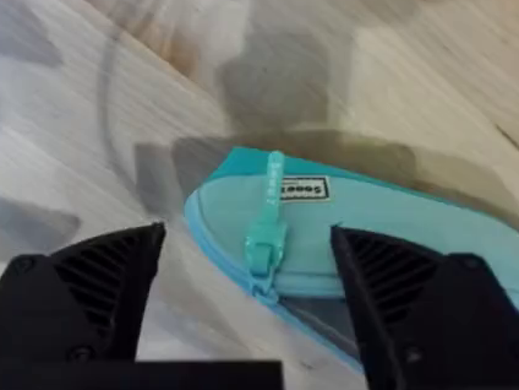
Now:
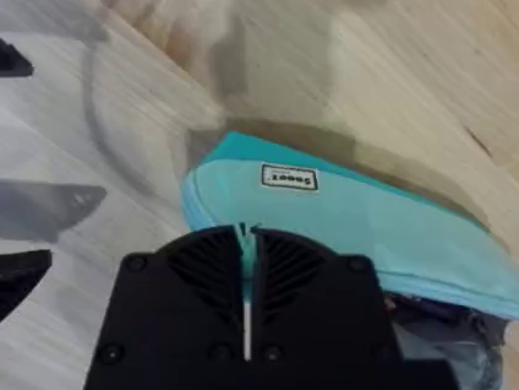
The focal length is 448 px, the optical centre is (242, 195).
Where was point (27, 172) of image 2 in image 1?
[34, 191]
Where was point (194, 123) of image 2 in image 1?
[201, 133]
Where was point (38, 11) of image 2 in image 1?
[36, 26]
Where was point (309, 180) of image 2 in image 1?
[319, 189]
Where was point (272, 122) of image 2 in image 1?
[283, 128]
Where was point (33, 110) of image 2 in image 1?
[37, 128]
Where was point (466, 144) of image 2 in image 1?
[497, 142]
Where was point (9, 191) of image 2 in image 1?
[17, 212]
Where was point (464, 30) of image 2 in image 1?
[488, 19]
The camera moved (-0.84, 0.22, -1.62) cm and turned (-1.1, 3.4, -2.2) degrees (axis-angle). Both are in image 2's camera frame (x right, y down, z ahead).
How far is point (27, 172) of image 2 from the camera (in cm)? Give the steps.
In image 1: (34, 191)
Lens distortion: small
With the camera's turn undone = (34, 191) rotated by (1.1, -3.4, 2.2) degrees = (1, 173)
Shift in x = 1 - 27 = -26 px
Pixels from centre = 1 - 242 = -241 px
Depth = (focal length * move right - pixels from centre * move ahead) / shift = (448 * (-0.84) - (-241) * (-1.62)) / (-26) = (-376.32 - 390.42) / (-26) = -766.74 / (-26) = 29.5 cm
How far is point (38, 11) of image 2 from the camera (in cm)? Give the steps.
In image 1: (36, 26)
Lens distortion: small
With the camera's turn undone = (36, 26) rotated by (1.1, -3.4, 2.2) degrees = (8, 2)
Shift in x = 8 - 38 = -30 px
Pixels from centre = 8 - 242 = -234 px
Depth = (focal length * move right - pixels from centre * move ahead) / shift = (448 * (-0.84) - (-234) * (-1.62)) / (-30) = (-376.32 - 379.08) / (-30) = -755.4 / (-30) = 25.2 cm
